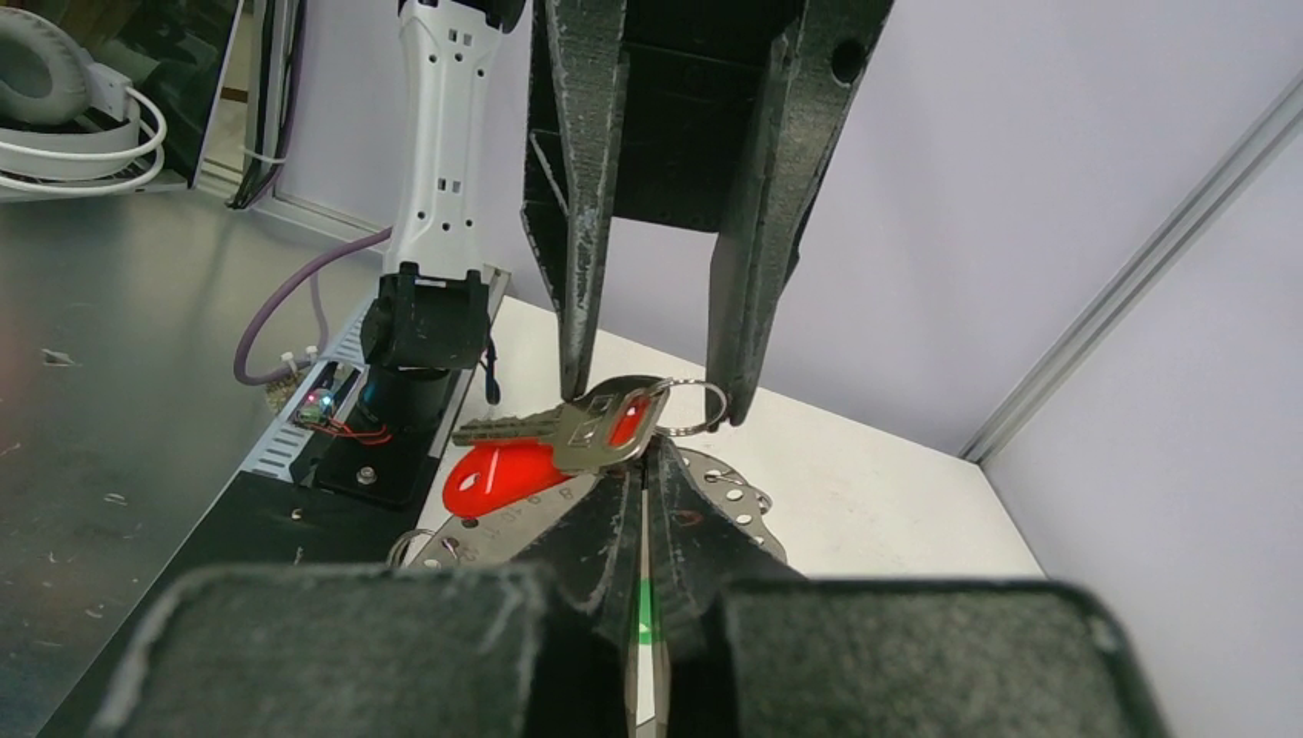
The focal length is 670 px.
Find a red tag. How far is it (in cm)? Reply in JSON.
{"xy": [495, 472], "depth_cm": 14.0}
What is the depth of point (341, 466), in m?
0.497
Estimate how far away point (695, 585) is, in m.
0.072
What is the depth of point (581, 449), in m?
0.136
